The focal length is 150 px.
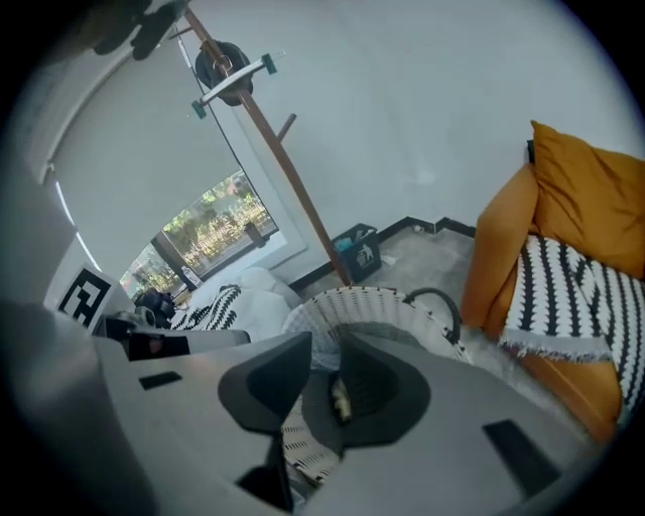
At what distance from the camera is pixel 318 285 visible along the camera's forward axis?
108.1 centimetres

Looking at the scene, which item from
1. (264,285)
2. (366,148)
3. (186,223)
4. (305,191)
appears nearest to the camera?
(305,191)

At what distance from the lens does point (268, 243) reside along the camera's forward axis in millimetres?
1089

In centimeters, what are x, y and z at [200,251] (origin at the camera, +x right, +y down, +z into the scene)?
(-99.7, -6.8, 104.1)

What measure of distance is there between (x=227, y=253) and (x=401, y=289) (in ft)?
4.189

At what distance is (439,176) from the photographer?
30.02 inches

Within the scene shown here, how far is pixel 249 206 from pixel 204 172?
1.283ft

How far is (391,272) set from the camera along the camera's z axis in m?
0.880

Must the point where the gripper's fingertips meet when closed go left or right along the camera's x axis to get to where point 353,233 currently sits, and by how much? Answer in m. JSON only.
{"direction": "right", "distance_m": 0.190}

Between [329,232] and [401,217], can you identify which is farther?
[401,217]

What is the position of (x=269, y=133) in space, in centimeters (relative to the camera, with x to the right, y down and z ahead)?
(-14.2, -33.6, 32.5)

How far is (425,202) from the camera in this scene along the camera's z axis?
0.971m

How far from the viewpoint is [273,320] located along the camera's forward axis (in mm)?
535

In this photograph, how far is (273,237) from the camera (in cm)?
111.8

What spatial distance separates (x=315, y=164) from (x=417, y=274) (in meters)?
0.853

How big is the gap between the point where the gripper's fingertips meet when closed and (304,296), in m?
0.976

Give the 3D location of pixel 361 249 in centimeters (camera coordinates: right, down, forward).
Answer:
(20.9, -5.7, 82.0)

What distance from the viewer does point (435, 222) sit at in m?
0.921

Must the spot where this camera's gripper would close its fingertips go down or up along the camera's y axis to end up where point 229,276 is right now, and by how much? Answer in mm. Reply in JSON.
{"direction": "down", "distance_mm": 46}

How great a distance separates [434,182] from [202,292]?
1797 millimetres

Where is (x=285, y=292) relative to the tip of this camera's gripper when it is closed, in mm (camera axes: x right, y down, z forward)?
(-158, 92, 547)

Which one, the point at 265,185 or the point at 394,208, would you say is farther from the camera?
the point at 394,208

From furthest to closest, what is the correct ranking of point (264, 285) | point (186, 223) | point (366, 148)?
1. point (186, 223)
2. point (366, 148)
3. point (264, 285)

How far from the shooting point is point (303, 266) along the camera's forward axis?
3.421 feet

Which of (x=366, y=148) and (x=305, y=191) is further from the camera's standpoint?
(x=366, y=148)

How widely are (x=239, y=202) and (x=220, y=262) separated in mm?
508

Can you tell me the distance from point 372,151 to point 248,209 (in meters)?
0.956
